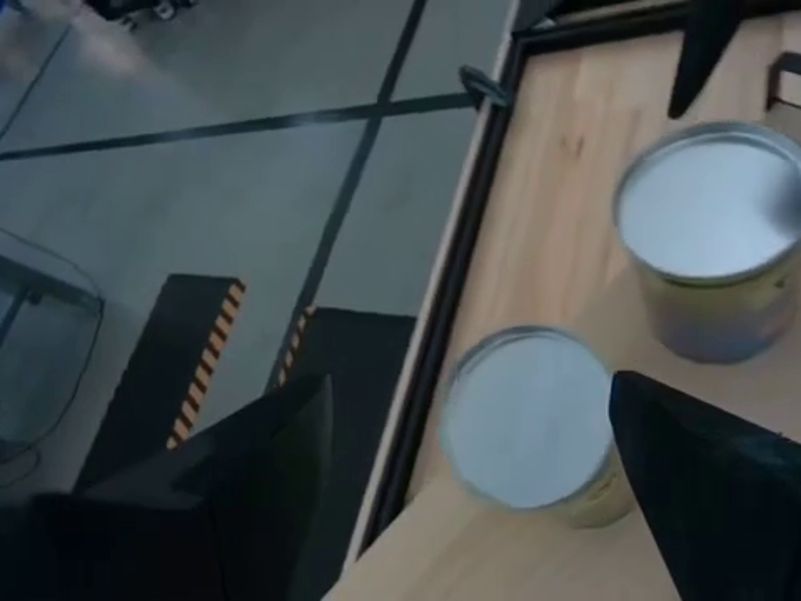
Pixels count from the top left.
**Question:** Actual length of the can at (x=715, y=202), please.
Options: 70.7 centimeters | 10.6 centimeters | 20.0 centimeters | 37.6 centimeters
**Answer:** 10.6 centimeters

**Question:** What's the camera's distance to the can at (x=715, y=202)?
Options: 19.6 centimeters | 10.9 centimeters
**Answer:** 19.6 centimeters

